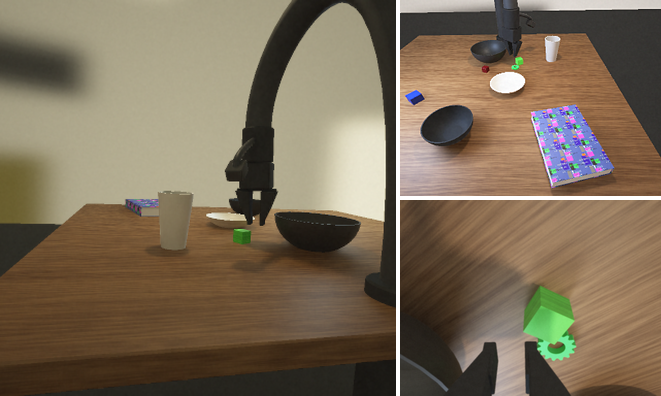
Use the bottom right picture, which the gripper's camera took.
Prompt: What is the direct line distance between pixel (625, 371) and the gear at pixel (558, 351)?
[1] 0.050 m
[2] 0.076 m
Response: 2

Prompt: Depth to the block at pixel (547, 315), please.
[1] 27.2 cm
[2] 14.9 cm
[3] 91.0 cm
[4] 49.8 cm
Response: 2

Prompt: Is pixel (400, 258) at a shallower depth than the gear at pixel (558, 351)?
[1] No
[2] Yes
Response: 2

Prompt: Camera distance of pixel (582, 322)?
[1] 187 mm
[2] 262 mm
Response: 1

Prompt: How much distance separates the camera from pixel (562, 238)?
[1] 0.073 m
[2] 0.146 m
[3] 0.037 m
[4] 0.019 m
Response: 2

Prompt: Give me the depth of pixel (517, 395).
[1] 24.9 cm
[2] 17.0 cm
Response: 1

